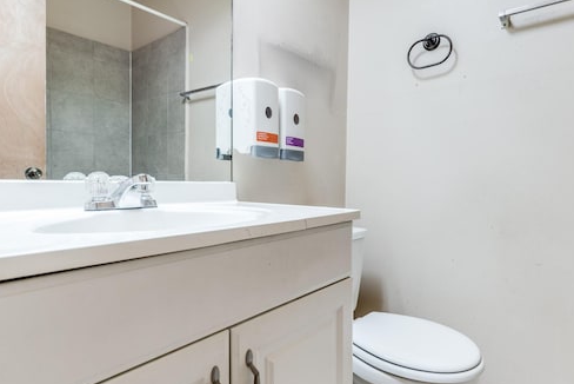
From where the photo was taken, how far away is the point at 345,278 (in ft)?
2.75

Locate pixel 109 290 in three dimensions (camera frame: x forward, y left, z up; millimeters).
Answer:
(410, 202, -113)

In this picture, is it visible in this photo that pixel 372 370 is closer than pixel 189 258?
No

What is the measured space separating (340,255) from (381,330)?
1.52 feet

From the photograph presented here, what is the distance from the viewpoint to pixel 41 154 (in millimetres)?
865

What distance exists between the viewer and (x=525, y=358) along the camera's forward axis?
121cm

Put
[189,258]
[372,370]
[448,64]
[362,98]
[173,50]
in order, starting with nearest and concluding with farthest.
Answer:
[189,258] < [372,370] < [173,50] < [448,64] < [362,98]

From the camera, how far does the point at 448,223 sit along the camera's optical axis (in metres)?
1.38

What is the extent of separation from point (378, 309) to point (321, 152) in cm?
74

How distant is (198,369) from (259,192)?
0.90m

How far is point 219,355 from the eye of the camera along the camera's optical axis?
0.53m

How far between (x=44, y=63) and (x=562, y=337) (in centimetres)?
172

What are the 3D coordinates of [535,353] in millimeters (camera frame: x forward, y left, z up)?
(1195, -874, -568)

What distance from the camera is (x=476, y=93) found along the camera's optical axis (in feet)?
4.35

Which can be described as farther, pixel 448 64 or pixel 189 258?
pixel 448 64

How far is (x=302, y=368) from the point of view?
687 millimetres

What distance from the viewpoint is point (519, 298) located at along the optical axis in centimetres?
123

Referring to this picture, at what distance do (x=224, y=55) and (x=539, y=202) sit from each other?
120cm

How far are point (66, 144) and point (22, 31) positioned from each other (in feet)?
0.85

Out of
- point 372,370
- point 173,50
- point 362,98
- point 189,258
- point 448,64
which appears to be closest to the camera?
point 189,258

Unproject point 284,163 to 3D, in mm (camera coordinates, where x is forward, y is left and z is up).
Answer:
(1446, 10, 114)

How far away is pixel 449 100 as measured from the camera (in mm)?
1390

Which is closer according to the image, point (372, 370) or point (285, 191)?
point (372, 370)
